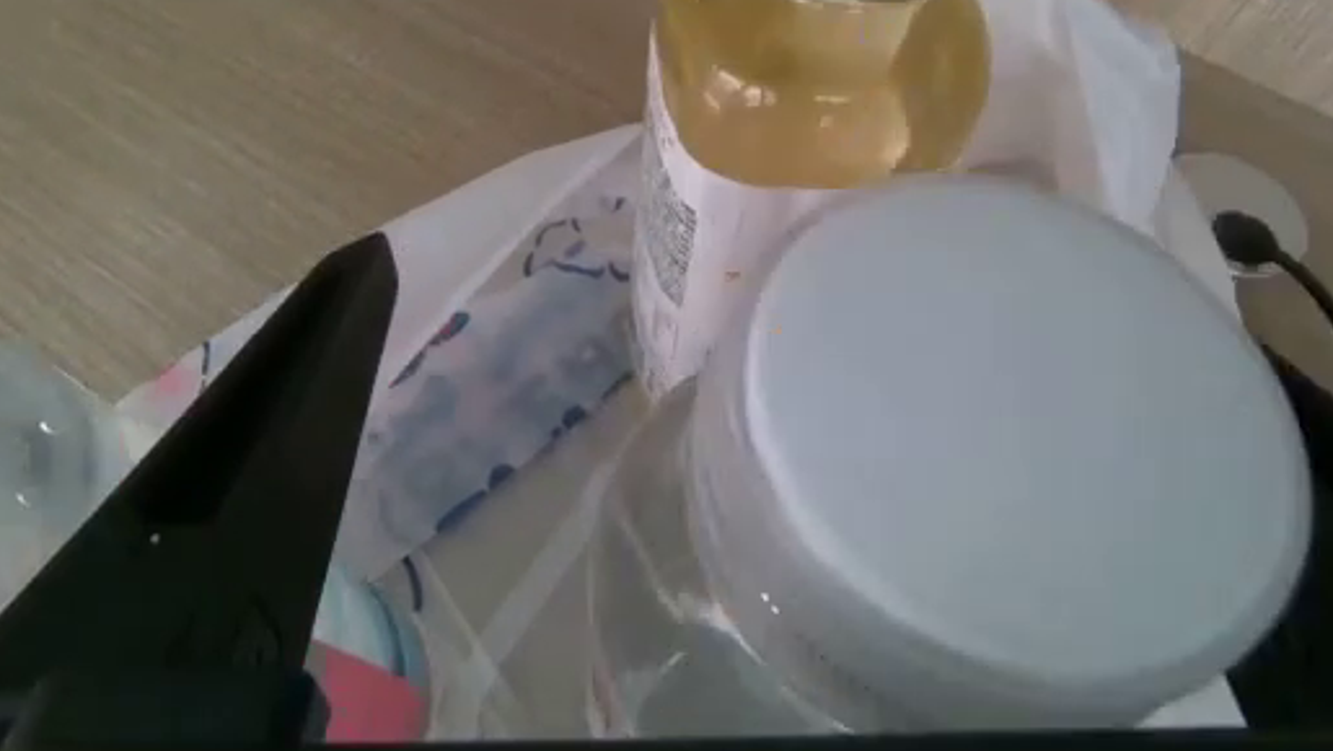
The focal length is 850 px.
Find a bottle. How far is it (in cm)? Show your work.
Pixel: (821, 55)
Endpoints: (648, 109), (974, 120)
Span in the image = sqrt((974 - 648)^2 + (120 - 109)^2) = 326 px
Real span ≈ 5.9 cm
Depth = focal length * real span / span in the image = 850 * 5.9 / 326 = 15.4 cm
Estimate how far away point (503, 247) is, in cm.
22.6
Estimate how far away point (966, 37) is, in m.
0.144
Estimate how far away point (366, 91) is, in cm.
31.2
